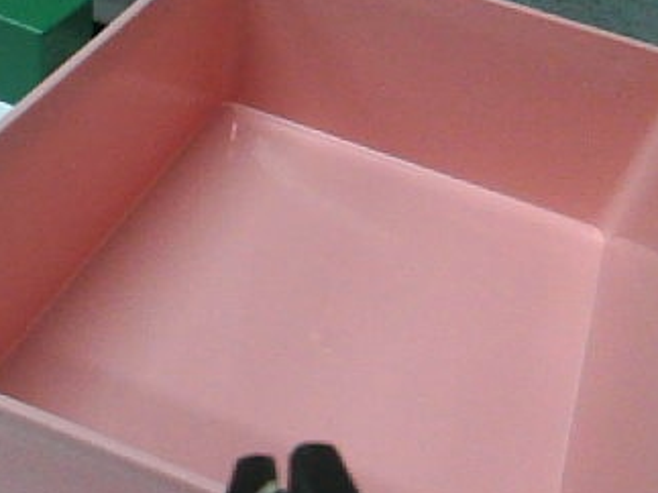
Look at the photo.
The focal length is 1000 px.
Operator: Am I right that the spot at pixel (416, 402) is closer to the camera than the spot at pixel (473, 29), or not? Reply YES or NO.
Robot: YES
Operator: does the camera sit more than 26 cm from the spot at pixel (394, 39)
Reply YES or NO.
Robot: YES
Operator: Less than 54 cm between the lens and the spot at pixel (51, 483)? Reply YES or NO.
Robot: YES
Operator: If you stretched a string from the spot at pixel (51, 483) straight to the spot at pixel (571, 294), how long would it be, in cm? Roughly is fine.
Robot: 29 cm
